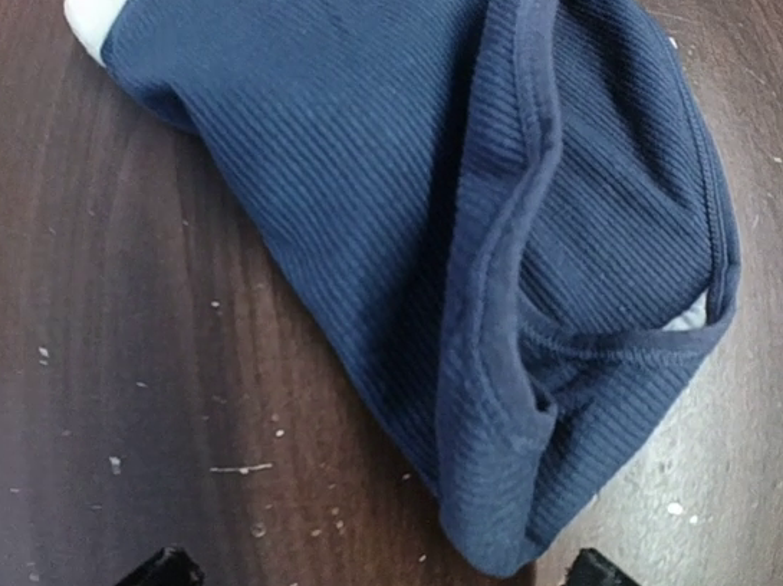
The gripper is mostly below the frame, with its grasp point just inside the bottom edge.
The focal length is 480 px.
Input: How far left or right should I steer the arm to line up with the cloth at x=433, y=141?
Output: 12 millimetres to the right, roughly.
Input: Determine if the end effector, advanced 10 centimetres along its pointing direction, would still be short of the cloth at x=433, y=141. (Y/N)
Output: N
